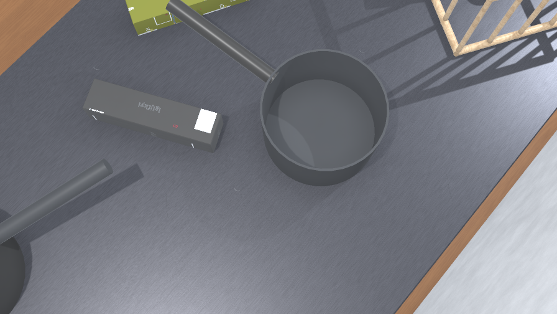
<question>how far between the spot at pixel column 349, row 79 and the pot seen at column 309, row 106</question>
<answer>69 mm.</answer>
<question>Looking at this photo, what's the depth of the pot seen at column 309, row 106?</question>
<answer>927 mm.</answer>
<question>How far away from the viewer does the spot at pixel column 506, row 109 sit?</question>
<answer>931 mm.</answer>
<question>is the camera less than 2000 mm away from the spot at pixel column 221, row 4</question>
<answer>Yes.</answer>
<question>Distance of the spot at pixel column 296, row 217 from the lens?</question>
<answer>886 mm.</answer>
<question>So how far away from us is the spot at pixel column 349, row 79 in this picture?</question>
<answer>911 mm.</answer>
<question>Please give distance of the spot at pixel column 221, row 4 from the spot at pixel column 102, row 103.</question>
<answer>237 mm.</answer>
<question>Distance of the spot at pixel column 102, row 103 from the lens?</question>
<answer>886 mm.</answer>
